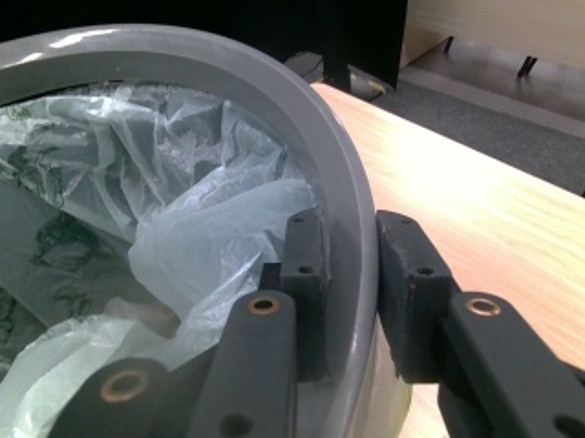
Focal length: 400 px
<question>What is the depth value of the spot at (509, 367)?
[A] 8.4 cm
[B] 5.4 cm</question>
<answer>[B] 5.4 cm</answer>
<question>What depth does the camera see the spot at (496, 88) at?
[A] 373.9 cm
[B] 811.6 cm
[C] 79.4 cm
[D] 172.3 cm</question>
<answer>[D] 172.3 cm</answer>
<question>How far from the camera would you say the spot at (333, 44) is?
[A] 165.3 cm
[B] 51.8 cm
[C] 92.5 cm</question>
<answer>[A] 165.3 cm</answer>
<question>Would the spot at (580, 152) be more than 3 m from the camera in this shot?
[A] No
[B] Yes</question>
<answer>[A] No</answer>
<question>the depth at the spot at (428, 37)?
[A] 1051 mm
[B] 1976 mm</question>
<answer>[B] 1976 mm</answer>
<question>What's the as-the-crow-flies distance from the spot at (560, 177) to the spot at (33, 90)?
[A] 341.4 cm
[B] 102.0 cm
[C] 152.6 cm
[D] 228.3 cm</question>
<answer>[C] 152.6 cm</answer>
